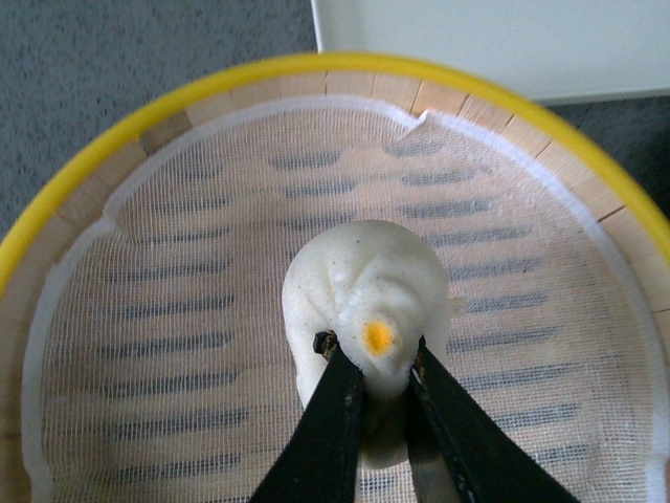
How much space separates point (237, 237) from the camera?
0.162 meters

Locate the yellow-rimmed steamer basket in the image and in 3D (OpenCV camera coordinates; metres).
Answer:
(158,110), at (-0.059, -0.049, 0.139)

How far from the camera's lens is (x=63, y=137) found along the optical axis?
20.7 centimetres

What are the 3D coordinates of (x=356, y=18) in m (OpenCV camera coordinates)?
(0.012, -0.132, 0.228)

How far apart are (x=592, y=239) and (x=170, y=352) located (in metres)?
0.160

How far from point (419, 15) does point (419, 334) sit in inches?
8.24

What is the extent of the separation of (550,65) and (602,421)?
17.6 cm

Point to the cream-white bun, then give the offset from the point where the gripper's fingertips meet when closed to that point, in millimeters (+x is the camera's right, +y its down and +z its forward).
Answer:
(361, 288), offset (-3, -15, -17)

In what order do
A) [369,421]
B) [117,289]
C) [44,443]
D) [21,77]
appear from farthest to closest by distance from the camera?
[21,77] → [117,289] → [44,443] → [369,421]

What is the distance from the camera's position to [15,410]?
0.121 metres

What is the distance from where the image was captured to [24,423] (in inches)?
4.82

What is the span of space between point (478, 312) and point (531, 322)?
20mm

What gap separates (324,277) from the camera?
9.2cm

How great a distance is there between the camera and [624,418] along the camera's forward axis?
0.470 ft

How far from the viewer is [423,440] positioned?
7.5cm

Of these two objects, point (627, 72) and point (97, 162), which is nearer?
point (97, 162)

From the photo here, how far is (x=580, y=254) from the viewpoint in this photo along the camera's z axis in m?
0.158

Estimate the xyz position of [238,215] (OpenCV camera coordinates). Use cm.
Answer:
(-3.8, -1.7, 16.4)

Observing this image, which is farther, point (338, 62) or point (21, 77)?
point (21, 77)
